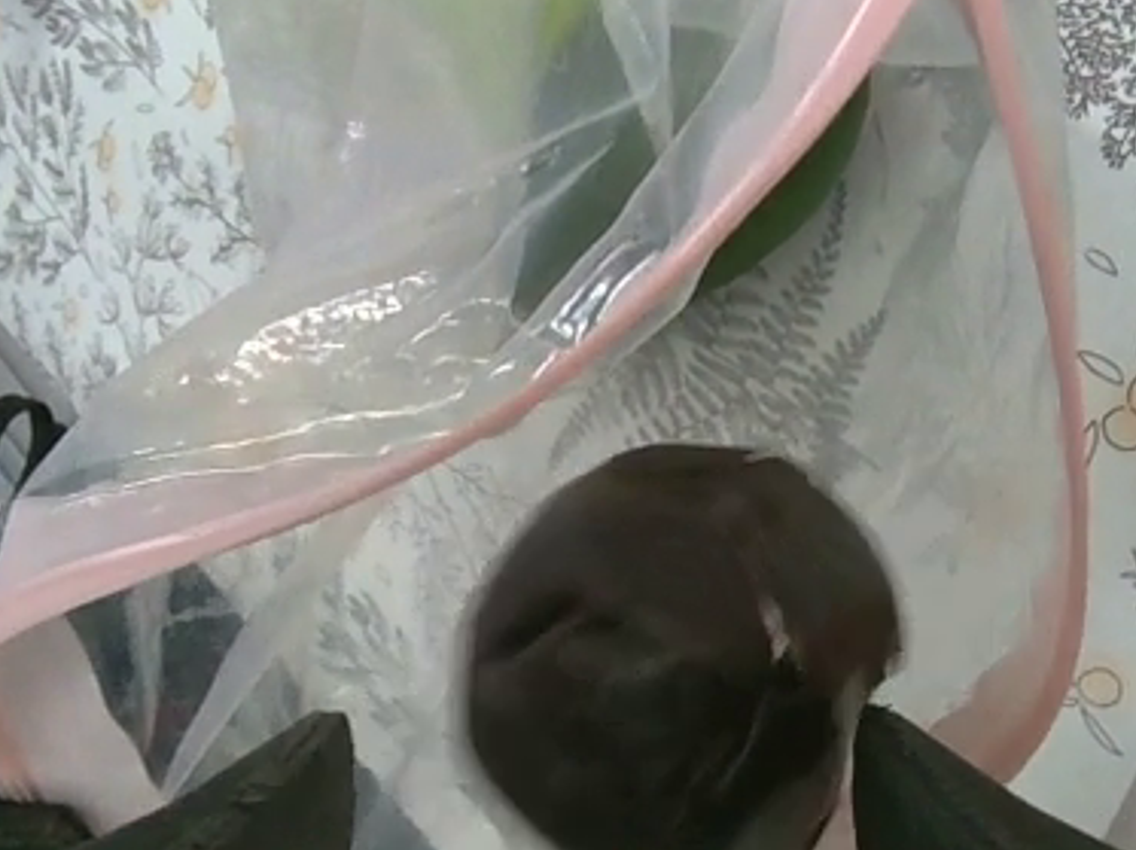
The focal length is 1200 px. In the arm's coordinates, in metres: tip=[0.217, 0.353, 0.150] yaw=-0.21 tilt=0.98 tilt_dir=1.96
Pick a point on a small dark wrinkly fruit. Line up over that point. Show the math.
Small dark wrinkly fruit: pixel (683, 647)
Where the gripper would land: (602, 740)
Offset right in the picture ≈ 0.014 m
Offset up in the picture ≈ 0.014 m
Picture right, in the arm's axes = (cos(yaw), sin(yaw)) = (cos(-0.21), sin(-0.21)) = (0.978, -0.208)
Picture up, in the arm's axes = (-sin(yaw), cos(yaw)) = (0.208, 0.978)
Move = offset right × picture right + offset up × picture up = 0.014 × (0.978, -0.208) + 0.014 × (0.208, 0.978) = (0.017, 0.011) m
Target = tip + move = (0.217, 0.353) + (0.017, 0.011) = (0.234, 0.364) m
Length of the move = √(0.017² + 0.011²) = 0.02025 m
Lined up already (within 0.02 m)? 0.02025 ≥ 0.02, so no
